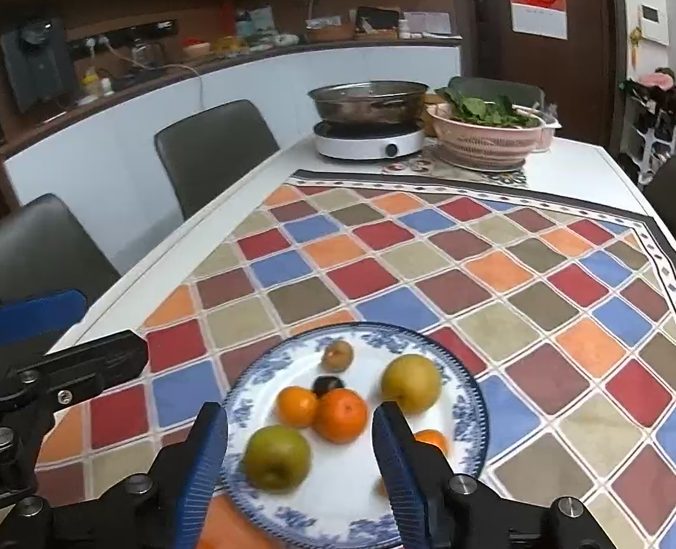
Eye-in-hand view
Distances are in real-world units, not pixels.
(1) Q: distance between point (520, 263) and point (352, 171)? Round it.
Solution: 41 cm
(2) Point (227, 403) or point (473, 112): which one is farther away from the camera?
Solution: point (473, 112)
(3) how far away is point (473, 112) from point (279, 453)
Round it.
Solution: 77 cm
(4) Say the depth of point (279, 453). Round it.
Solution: 23 cm
